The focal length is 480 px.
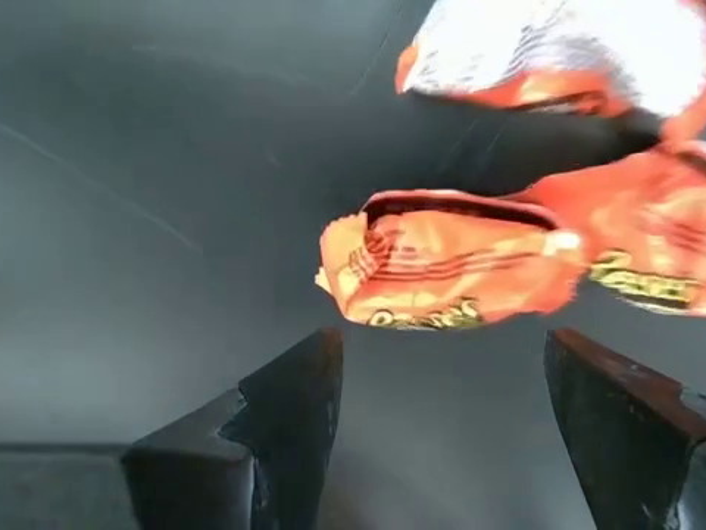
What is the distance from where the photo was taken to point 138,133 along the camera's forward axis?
0.149m

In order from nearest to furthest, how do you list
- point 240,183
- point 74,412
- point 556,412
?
point 556,412 < point 240,183 < point 74,412

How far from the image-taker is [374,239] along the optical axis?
10.8 cm

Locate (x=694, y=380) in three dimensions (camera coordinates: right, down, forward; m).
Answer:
(0.105, 0.036, 0.135)

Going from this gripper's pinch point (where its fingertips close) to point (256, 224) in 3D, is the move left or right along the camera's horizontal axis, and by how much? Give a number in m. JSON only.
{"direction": "left", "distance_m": 0.050}

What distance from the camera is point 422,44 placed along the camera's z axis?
0.105m

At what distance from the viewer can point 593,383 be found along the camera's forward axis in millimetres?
77

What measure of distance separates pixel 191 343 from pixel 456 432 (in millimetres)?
98

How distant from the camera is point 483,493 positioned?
0.553ft

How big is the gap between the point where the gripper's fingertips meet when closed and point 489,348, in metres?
0.046

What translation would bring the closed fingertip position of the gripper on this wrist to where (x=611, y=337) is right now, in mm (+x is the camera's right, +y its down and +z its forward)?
(57, 3, 29)

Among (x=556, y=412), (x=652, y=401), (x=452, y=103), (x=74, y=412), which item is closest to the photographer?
(x=652, y=401)

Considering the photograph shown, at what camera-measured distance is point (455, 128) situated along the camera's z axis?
0.414ft

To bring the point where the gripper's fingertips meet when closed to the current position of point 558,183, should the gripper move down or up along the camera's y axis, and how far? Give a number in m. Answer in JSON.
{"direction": "up", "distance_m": 0.039}

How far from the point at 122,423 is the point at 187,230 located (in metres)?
0.090

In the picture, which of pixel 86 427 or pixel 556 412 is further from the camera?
pixel 86 427

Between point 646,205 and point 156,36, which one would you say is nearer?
point 646,205

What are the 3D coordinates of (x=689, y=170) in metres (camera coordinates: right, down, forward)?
(0.076, -0.022, 0.100)

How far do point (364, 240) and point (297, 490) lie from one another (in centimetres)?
5.4

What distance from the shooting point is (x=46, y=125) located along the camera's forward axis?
0.155m

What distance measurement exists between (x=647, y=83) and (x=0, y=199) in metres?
0.193

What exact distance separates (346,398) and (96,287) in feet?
0.312

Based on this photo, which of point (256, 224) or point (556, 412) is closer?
point (556, 412)

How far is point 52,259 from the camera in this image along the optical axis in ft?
0.567

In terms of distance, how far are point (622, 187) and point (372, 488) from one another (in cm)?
13.8

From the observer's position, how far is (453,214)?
0.106m

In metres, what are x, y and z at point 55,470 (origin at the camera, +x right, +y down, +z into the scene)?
(-0.022, 0.015, 0.037)
